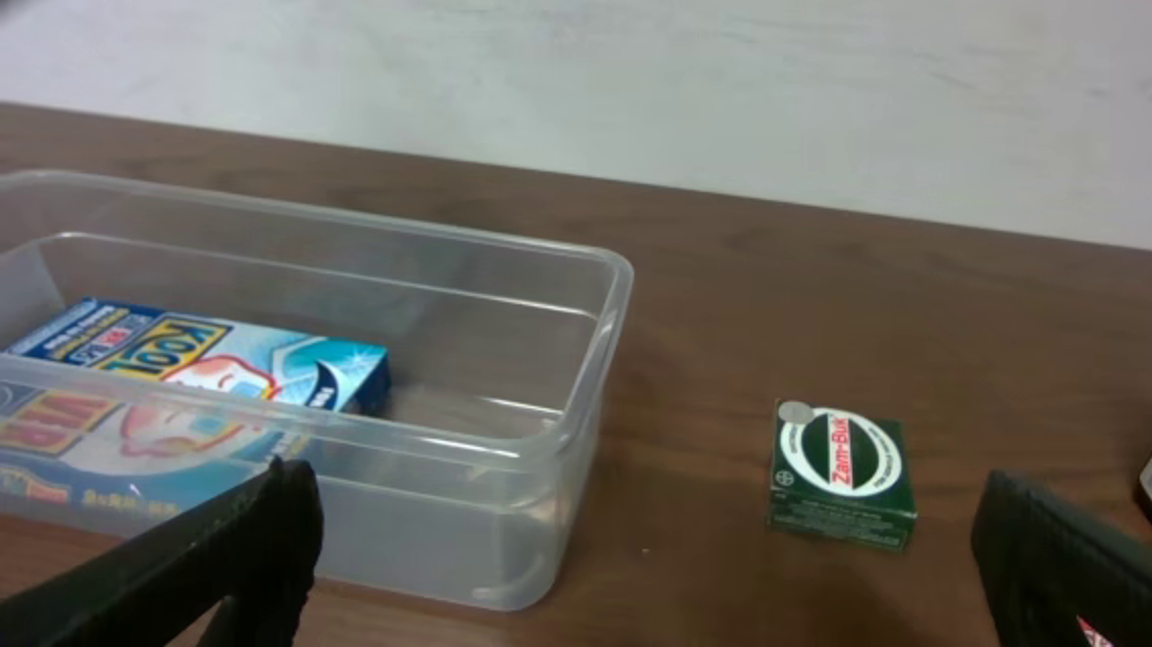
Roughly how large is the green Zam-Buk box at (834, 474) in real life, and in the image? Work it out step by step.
Actual span: about 6.1 cm
Opposite edges: (773, 462), (911, 489)
Span in pixels = sqrt((911 - 773)^2 + (489 - 462)^2) = 141 px
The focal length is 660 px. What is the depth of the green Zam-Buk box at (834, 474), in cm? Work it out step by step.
Depth = focal length * actual span / span in pixels = 660 * 6.1 / 141 = 28.6 cm
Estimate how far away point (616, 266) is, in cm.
29.5
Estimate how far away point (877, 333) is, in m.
0.44
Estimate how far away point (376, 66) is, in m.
0.60
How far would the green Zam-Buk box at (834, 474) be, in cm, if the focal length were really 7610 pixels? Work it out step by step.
Depth = focal length * actual span / span in pixels = 7610 * 6.1 / 141 = 329.2 cm
